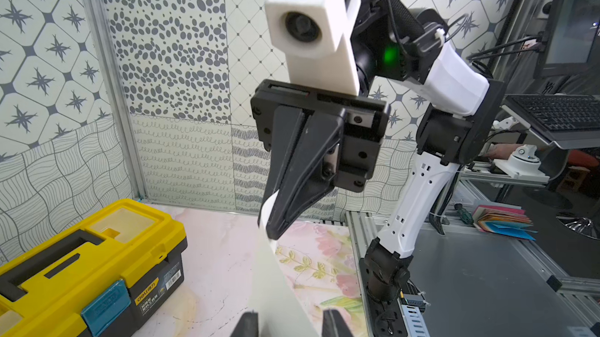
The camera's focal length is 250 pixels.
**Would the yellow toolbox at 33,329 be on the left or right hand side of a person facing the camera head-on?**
right

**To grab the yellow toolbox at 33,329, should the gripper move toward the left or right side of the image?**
left

